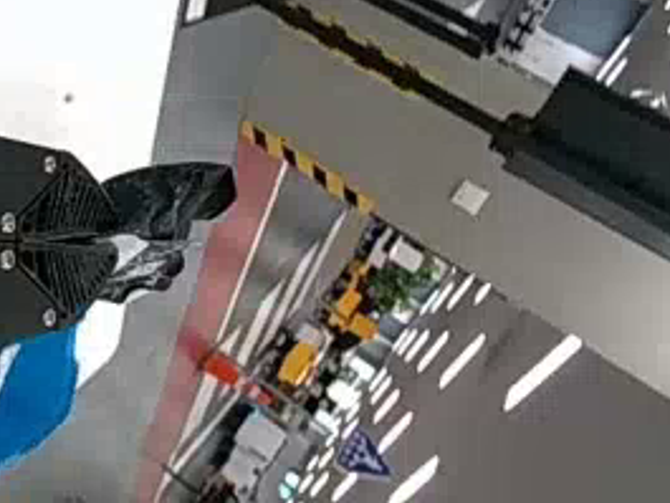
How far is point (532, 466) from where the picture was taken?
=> 4.02 meters
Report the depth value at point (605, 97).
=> 1.48 meters
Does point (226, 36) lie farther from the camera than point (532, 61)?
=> no
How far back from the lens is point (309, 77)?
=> 2.52 meters
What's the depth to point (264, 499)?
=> 8.39 meters
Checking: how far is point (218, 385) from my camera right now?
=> 6.12 meters
